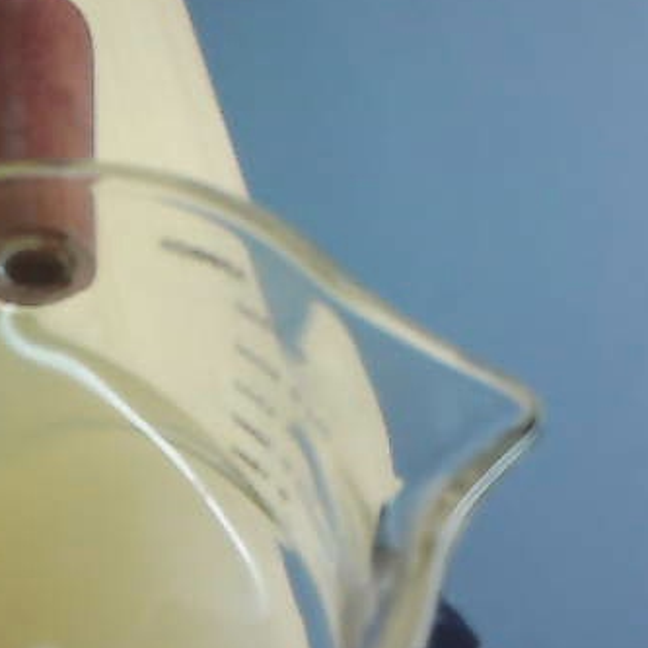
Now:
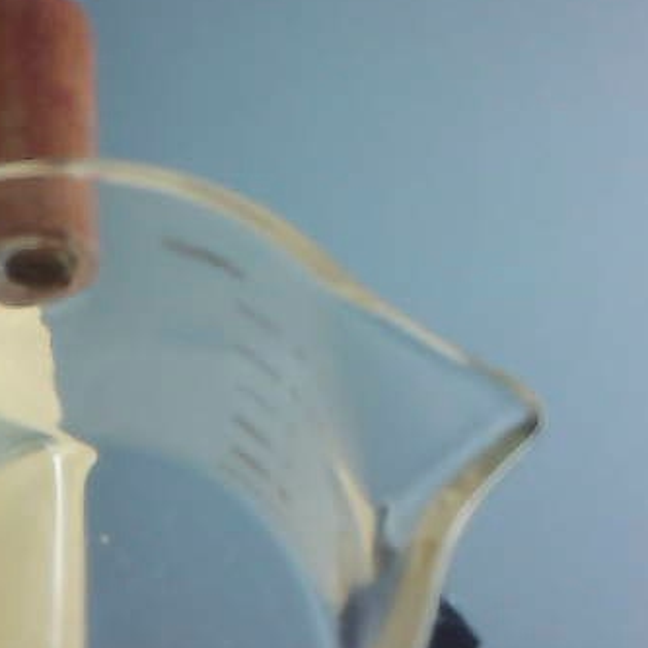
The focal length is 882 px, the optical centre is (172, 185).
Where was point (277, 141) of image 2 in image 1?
[472, 38]
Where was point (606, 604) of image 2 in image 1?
out of view
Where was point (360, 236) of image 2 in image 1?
[587, 119]
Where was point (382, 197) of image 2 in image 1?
[604, 72]
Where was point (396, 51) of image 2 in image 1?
out of view
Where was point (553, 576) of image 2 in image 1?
out of view
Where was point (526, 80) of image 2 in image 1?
out of view
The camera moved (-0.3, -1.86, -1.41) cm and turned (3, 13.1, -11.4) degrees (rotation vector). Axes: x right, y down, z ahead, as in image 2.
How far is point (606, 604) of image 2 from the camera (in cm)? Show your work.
Same point in image 1: out of view, so can't triangulate
Depth by eye: about 131.6 cm
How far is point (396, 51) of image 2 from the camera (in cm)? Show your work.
Same point in image 1: out of view, so can't triangulate
Depth by eye: about 188.1 cm
